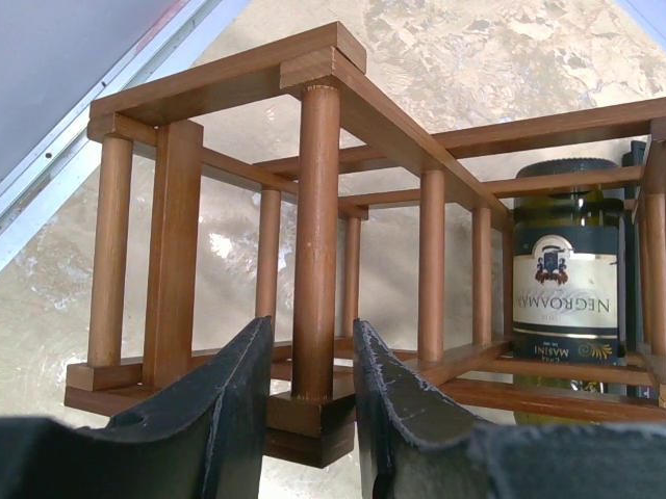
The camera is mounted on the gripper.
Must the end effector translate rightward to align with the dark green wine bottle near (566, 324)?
Yes
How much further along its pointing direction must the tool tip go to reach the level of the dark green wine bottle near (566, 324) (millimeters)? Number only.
84
